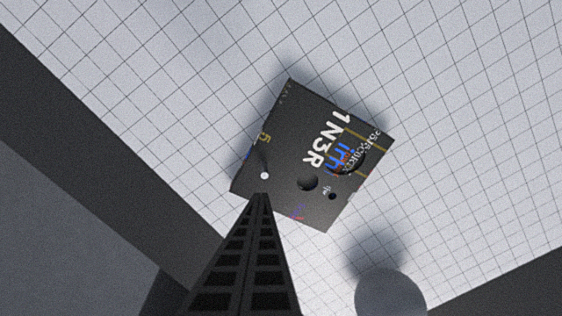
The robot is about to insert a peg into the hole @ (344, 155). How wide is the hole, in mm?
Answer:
30
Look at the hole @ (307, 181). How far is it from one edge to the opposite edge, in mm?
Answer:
15
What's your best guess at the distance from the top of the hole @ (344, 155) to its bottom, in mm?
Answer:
4
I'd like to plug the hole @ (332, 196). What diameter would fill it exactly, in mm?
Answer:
6
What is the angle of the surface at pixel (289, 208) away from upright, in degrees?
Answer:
90
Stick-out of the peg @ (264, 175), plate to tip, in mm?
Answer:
18
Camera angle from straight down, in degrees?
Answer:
24
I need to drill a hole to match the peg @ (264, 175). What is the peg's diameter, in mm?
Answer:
5
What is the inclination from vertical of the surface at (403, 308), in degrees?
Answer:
43
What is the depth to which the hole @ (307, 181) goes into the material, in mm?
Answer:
5
